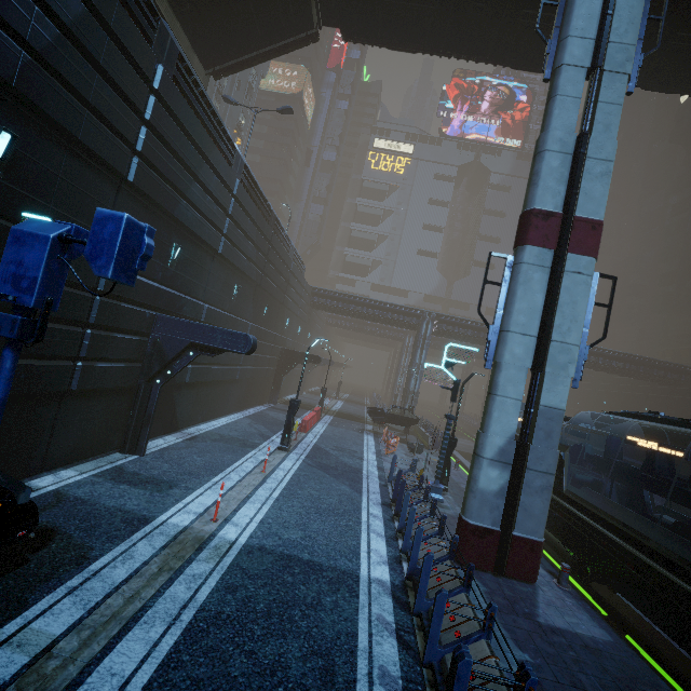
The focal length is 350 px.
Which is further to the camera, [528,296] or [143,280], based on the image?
[143,280]

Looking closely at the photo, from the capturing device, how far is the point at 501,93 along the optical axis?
7900cm

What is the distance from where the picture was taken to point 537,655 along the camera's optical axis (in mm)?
6660

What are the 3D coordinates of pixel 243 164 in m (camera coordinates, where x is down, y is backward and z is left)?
(-8.87, -16.94, 5.00)

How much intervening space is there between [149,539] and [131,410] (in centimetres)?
563

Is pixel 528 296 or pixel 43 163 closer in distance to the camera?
pixel 43 163

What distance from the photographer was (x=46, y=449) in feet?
30.5

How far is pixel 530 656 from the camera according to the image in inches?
259

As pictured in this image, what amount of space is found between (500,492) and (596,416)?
47.9m

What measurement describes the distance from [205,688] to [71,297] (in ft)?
28.5

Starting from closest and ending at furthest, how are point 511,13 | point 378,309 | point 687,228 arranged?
point 511,13 < point 378,309 < point 687,228

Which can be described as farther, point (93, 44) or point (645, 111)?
point (645, 111)

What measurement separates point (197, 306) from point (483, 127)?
8824 centimetres

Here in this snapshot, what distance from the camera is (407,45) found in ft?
54.3

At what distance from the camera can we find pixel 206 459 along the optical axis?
1309 centimetres

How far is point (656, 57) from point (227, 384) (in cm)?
2552

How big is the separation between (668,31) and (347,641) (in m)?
22.8

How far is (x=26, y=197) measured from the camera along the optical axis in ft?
24.1

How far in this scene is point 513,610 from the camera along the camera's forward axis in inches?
313

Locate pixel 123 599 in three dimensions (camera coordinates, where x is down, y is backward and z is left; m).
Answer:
(4.23, -5.74, 3.69)

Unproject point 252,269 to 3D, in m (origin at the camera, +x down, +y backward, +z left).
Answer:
(-4.36, -19.80, 5.35)

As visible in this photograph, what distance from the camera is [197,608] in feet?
19.5

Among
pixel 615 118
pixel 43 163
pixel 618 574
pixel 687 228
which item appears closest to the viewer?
pixel 43 163
